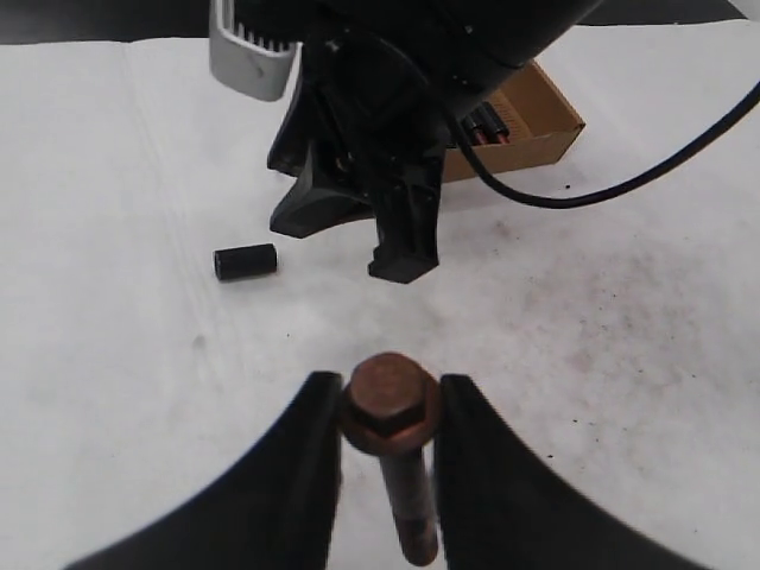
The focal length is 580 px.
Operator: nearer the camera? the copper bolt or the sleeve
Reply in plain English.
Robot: It's the copper bolt.
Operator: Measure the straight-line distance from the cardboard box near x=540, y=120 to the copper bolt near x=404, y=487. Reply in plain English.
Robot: My estimate is 421 millimeters.
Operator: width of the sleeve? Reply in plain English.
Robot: I'd put it at 18 millimeters.
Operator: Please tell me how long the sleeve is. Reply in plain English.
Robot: Probably 36 millimeters.
